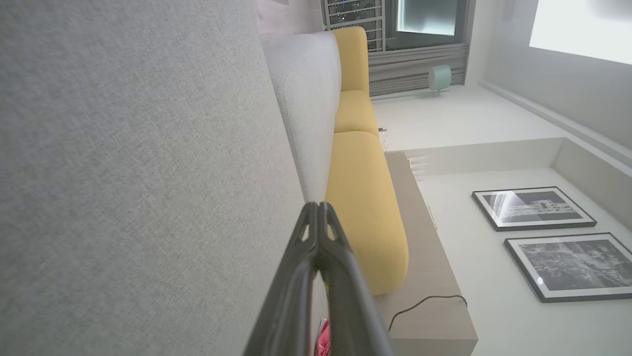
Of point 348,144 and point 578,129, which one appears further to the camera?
point 578,129

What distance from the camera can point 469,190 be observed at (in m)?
1.95

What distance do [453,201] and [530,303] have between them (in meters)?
0.83

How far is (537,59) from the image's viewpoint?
2.32m

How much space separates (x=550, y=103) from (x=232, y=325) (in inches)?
125.49

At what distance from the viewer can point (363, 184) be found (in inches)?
44.97

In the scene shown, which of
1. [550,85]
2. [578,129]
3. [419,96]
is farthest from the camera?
[419,96]

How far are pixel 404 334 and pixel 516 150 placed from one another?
1.91 metres

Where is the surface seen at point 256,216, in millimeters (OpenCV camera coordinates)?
(-68, 56, 285)

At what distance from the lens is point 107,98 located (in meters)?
0.13

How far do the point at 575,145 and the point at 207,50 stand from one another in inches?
101.08

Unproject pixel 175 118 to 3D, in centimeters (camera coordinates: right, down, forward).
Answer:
(-10.2, -3.8, 17.6)

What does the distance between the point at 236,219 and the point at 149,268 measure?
0.10 m

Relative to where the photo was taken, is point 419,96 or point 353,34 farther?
point 419,96

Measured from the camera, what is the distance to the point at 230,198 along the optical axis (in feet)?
0.77

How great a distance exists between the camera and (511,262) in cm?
137.2

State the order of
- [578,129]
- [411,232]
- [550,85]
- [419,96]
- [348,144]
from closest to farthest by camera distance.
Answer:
[411,232]
[348,144]
[578,129]
[550,85]
[419,96]

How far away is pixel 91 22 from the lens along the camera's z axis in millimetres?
123

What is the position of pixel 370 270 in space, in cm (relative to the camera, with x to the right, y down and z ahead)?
(20.6, 36.9, 87.9)

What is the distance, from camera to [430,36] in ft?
11.01

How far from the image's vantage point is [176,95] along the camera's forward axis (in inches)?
7.03

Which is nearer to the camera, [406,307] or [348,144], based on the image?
[406,307]

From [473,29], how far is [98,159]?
4009mm
